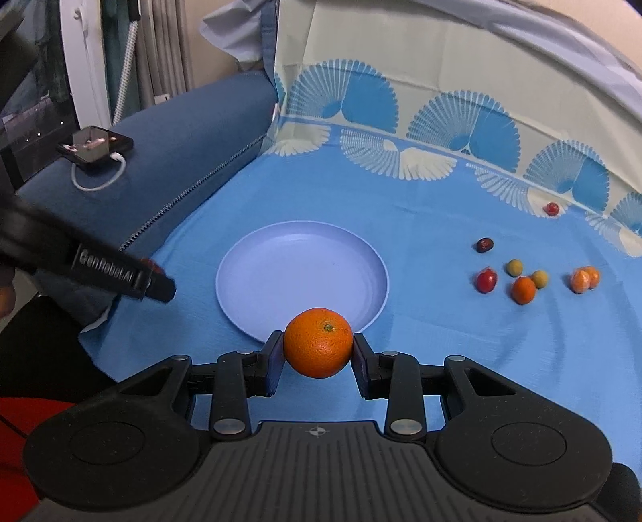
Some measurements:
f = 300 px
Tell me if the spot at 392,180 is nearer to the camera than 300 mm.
no
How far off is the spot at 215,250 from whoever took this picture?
around 39.6 cm
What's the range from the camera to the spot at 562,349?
around 28.0 cm
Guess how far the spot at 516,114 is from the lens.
around 49.7 cm
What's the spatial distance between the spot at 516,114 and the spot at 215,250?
around 67.4 cm
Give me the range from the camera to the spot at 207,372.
around 8.9 cm
